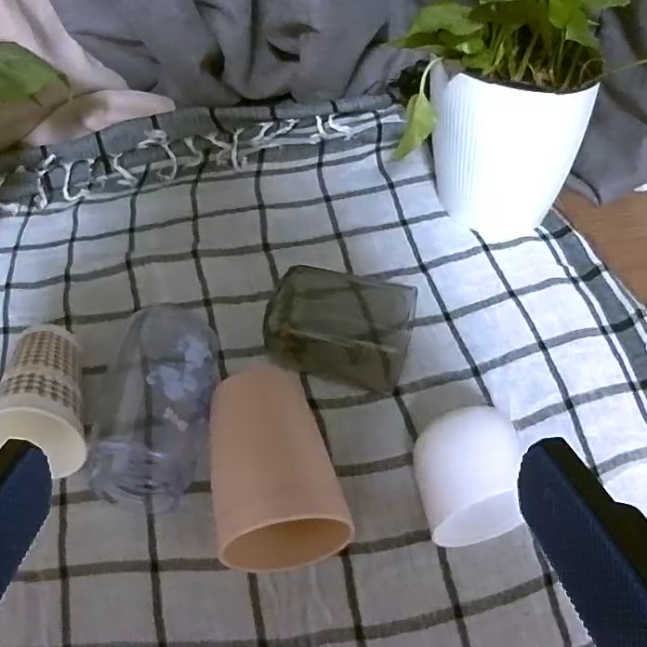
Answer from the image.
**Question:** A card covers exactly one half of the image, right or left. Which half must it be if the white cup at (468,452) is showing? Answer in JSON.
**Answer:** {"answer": "left"}

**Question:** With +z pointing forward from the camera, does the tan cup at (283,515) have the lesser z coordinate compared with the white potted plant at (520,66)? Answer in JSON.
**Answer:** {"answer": "yes"}

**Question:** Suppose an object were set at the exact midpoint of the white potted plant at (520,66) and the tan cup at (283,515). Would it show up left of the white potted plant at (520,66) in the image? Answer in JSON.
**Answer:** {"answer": "yes"}

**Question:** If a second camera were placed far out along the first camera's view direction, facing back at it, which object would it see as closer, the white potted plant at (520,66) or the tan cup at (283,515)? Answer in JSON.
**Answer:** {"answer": "the white potted plant"}

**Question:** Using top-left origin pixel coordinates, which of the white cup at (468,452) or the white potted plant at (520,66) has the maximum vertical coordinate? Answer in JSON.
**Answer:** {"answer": "the white cup"}

